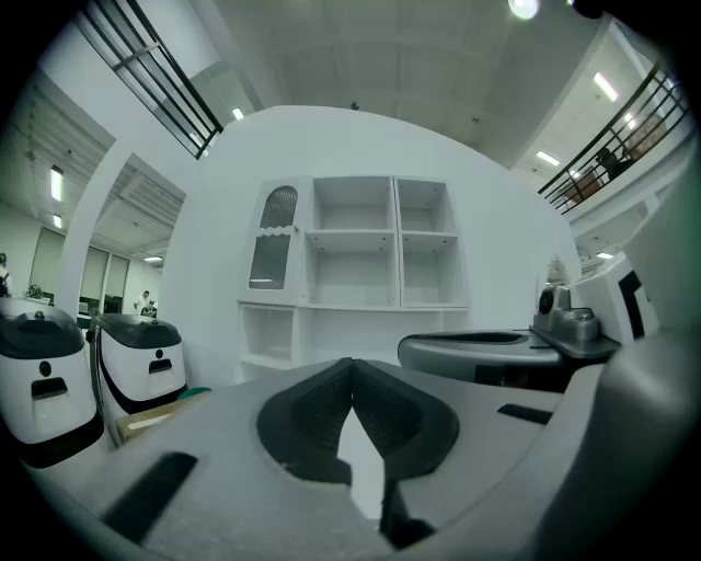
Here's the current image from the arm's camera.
If you measured straight from pixel (x=431, y=182) to pixel (x=278, y=227) with a ruler, what would you get in m?
0.763 meters
Can you tell me whether pixel (x=278, y=227) or pixel (x=405, y=136) is closer to the camera?
Pixel (x=278, y=227)
what is distance between pixel (x=236, y=210) and pixel (x=310, y=245)
In m, please.
0.829 meters
Next, the distance between pixel (x=313, y=335) and pixel (x=405, y=136). In m, please.
1.670 meters
Pixel (x=390, y=276) is how far from the camera in m?
0.744 meters
Camera-wise, pixel (x=313, y=335) or pixel (x=236, y=210), which is closer?
Pixel (x=313, y=335)
Is pixel (x=310, y=245) nearer than 0.51 meters to the camera or not? Write 1 for yes and 0 for no.
0
